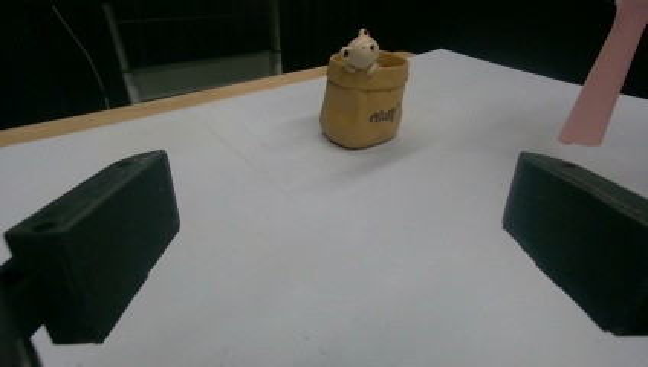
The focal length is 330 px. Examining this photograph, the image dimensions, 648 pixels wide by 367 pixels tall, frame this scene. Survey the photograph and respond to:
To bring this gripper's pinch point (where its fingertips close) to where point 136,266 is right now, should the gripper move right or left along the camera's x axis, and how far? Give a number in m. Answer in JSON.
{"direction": "left", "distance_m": 0.043}

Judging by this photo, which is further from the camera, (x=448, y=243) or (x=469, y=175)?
(x=469, y=175)

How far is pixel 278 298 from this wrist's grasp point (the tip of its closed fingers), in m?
0.108

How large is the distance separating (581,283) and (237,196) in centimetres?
22.6

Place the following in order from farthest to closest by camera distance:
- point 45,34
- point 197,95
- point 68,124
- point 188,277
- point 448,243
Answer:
point 45,34
point 197,95
point 68,124
point 448,243
point 188,277

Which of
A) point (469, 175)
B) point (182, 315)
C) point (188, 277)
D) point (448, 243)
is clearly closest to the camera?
point (182, 315)

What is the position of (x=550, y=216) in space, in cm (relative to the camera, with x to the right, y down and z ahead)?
(5.4, 0.8, 7.8)

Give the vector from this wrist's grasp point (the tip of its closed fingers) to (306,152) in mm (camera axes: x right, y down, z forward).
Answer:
(-22, -26, 213)

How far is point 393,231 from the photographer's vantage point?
23.3cm

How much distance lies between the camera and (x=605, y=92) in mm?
254

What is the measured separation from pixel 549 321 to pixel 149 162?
20.8 cm

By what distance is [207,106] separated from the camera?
406 millimetres

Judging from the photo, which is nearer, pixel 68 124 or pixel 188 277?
pixel 188 277

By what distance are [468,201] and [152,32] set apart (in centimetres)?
166.6

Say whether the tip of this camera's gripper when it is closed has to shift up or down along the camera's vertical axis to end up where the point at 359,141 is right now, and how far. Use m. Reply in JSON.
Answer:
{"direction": "up", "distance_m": 0.036}

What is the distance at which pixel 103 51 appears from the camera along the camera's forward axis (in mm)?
1382

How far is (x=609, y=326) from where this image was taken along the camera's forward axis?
0.065 metres

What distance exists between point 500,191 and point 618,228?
0.760 feet

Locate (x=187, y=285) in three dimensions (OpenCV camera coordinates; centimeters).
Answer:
(-7.9, 5.8, 19.0)

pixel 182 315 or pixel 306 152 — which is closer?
pixel 182 315

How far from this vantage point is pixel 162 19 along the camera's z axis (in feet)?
4.877

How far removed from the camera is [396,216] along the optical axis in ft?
0.809

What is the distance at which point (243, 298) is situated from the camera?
0.604 feet

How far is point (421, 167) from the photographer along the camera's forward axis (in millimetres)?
304

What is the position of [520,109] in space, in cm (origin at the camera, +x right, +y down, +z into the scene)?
(25.4, -9.7, 42.9)

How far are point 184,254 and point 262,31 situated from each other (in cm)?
182.1

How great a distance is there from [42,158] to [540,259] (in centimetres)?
37.4
